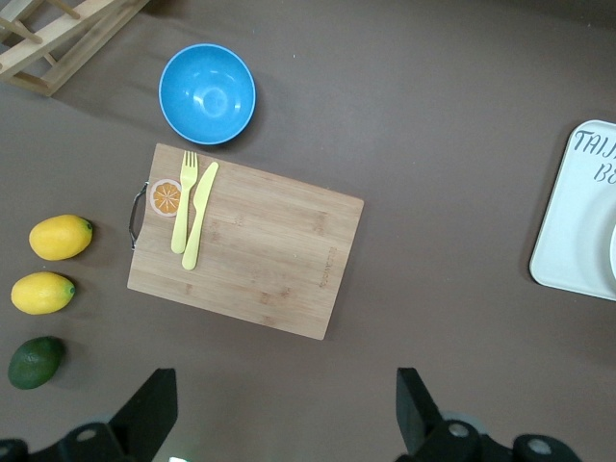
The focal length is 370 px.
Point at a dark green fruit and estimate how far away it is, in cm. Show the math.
Location: (38, 361)
Endpoints: (20, 346), (51, 377)
Size in pixels = sqrt((51 - 20)^2 + (377 - 346)^2) = 44 px
True size ≈ 6.9 cm
Depth = focal length * true size / size in pixels = 370 * 6.9 / 44 = 58.0 cm
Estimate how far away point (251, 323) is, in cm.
61.8
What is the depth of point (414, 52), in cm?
55.8
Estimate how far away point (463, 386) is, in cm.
63.2
